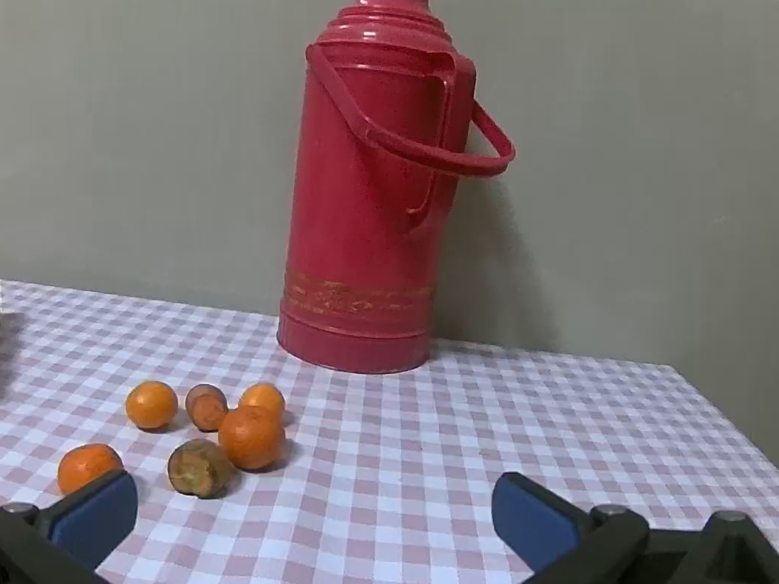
Estimate the camera's range to the brownish mottled fruit at <200, 469>. Use a full sentence. The distance from the camera to the brownish mottled fruit at <200, 469> is 30.4 cm.
how wide the brownish mottled fruit at <200, 469> is? Use a full sentence. Side to side, the width of the brownish mottled fruit at <200, 469> is about 3.7 cm.
Report the point-to-point distance between the smallest orange at <150, 405> and the brownish mottled fruit at <200, 469>. Use a full sentence. The Euclidean distance from the smallest orange at <150, 405> to the brownish mottled fruit at <200, 469> measures 8.0 cm.
